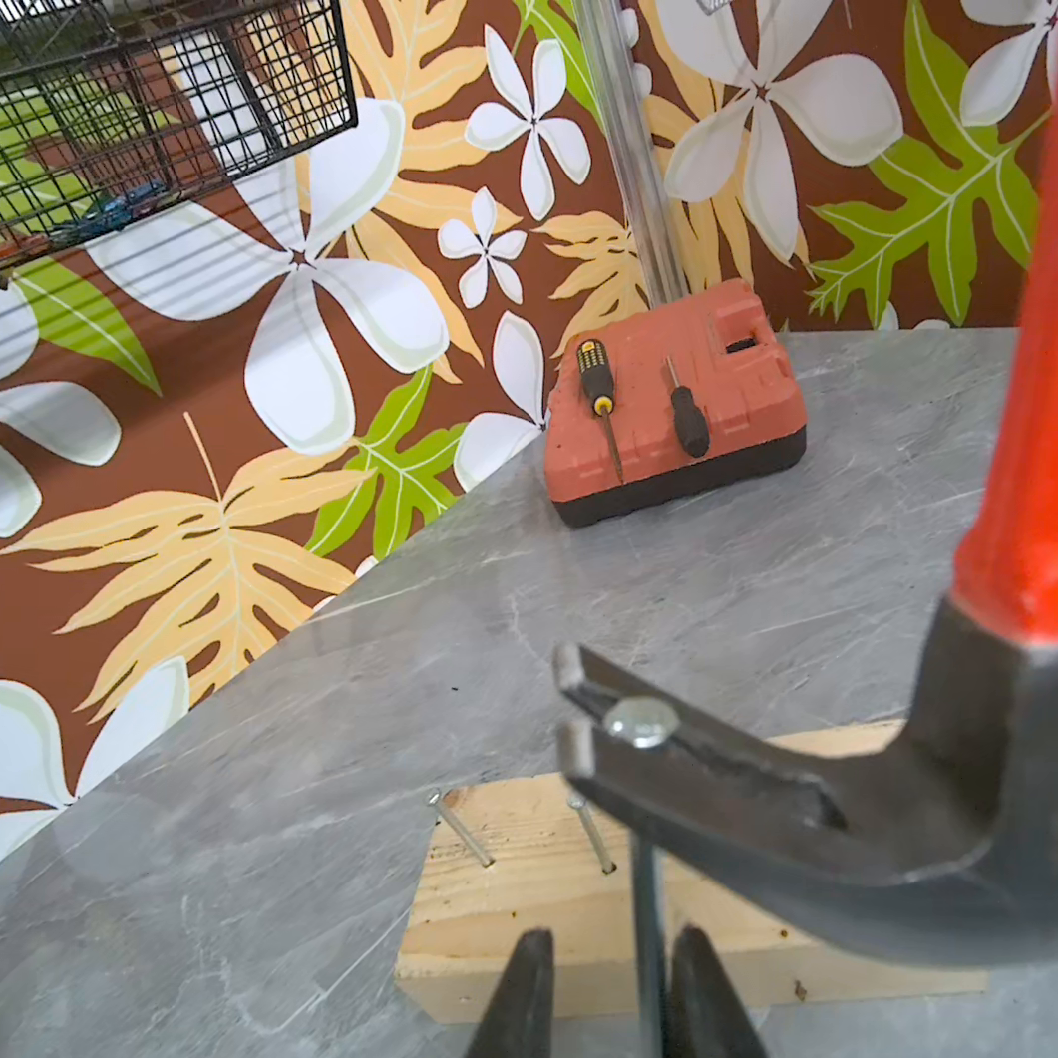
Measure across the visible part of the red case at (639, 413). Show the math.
True size ≈ 18.5 cm
Opposite edges: (547, 444), (790, 363)
Size in pixels = √((790 − 547)² + (444 − 363)²) = 256 px
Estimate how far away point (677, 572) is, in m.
0.44
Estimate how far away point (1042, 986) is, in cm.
21.4
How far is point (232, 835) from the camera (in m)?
0.39
